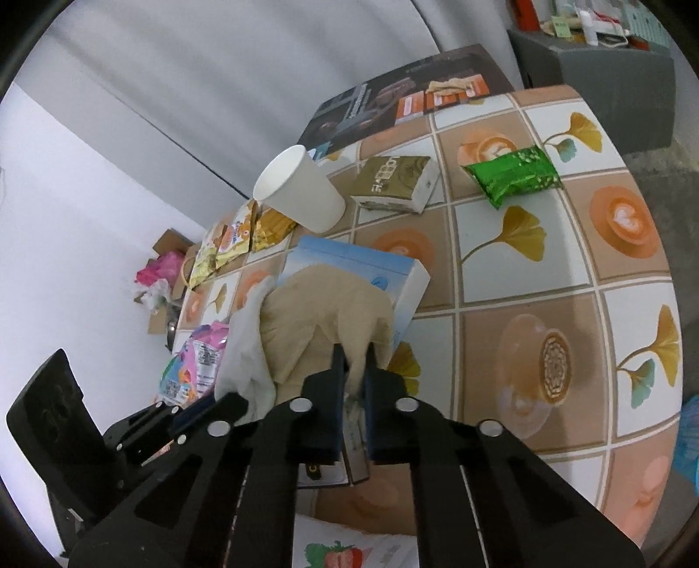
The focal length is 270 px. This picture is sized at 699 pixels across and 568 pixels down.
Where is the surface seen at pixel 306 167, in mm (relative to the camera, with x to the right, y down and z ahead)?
(-45, -108, 226)

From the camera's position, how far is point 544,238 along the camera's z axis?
0.147 meters

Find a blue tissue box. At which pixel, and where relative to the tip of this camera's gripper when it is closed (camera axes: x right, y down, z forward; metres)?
(371,267), offset (0.010, -0.050, 0.051)

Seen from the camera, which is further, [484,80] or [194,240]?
[194,240]

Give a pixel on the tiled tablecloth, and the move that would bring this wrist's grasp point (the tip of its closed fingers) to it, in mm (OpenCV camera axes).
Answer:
(524, 271), offset (107, -46, 18)

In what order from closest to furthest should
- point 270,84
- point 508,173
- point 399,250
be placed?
point 508,173
point 399,250
point 270,84

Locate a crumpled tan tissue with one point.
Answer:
(323, 315)

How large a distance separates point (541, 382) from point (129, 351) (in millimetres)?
1673

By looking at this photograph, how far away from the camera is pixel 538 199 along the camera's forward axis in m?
0.159

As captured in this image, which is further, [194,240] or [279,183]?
[194,240]

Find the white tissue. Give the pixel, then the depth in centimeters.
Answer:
[249,363], 13.5 centimeters

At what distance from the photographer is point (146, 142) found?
0.766 m

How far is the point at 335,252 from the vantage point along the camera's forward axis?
0.205 metres

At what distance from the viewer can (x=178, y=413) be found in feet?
0.431

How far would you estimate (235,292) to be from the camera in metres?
0.343

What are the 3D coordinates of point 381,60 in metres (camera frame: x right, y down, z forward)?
(0.084, -0.738, 0.643)

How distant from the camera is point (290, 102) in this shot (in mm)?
801

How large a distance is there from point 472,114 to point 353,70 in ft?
2.377

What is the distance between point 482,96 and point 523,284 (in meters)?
0.370

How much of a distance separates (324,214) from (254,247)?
0.408 feet

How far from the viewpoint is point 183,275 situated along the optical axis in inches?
37.33
